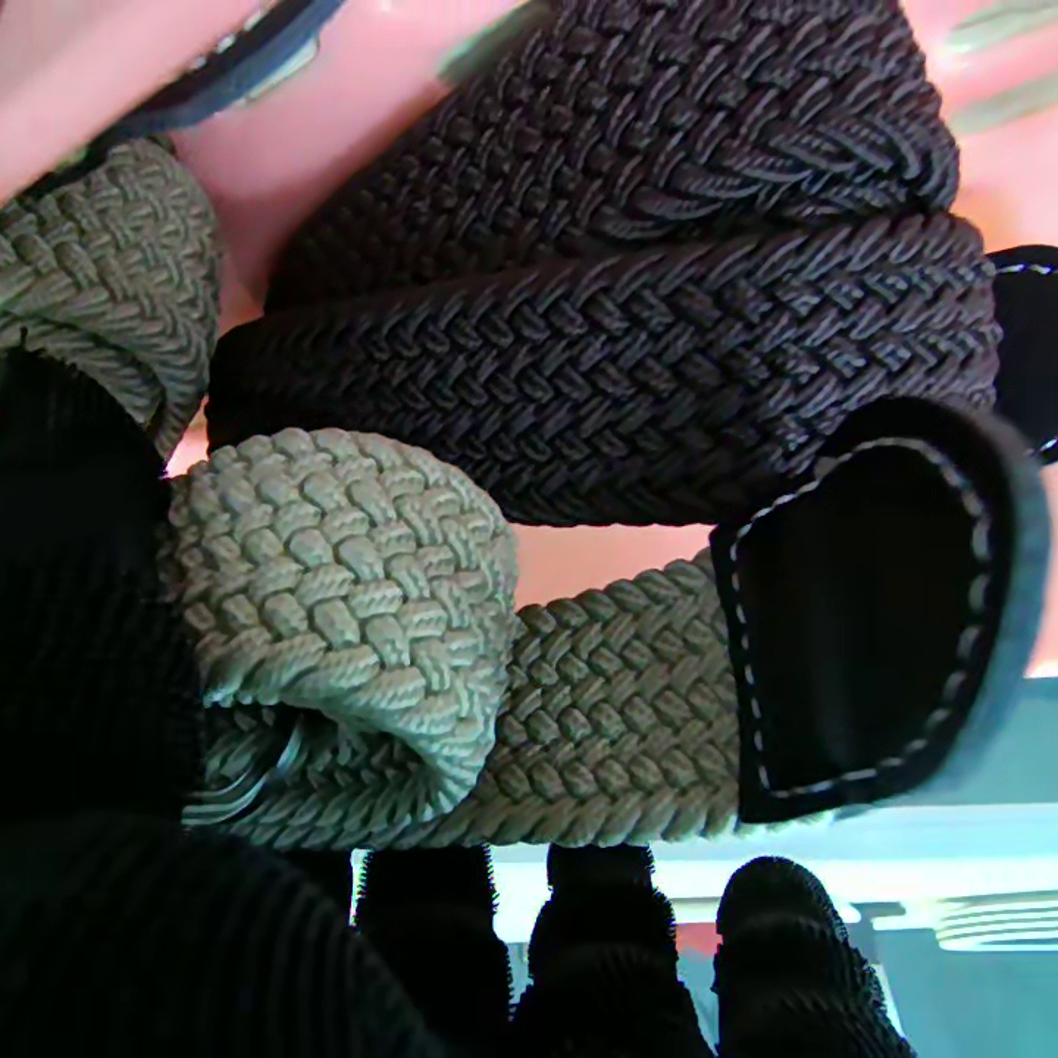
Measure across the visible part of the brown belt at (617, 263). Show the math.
Real size ≈ 10.0 cm
Edge pixels: (278, 263), (985, 263)
Apparent size = 985 − 278 = 707 px
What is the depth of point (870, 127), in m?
0.09
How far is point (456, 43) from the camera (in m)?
0.11
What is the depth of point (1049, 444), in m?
0.12
